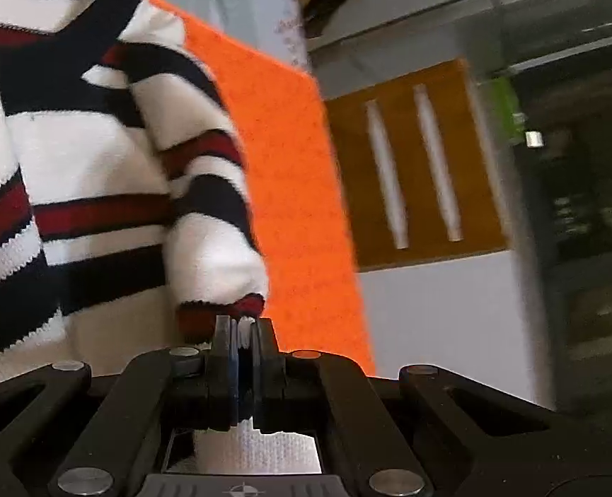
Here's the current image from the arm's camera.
Which is at a greater distance from the camera, pixel (380, 150) or pixel (25, 27)?
pixel (380, 150)
In this picture, how far from the camera is pixel (295, 494)?
roughly 62 millimeters
How far is pixel (295, 494) from pixel (305, 100)?
roughly 460 millimeters
Is pixel (502, 229) located more distant from the camera compared to pixel (305, 100)? (Y/N)
Y
What depth would a depth sensor at the camera report for pixel (388, 358)?
roughly 1858 millimeters
Need depth of pixel (122, 112) from the camera.
roughly 241 millimeters
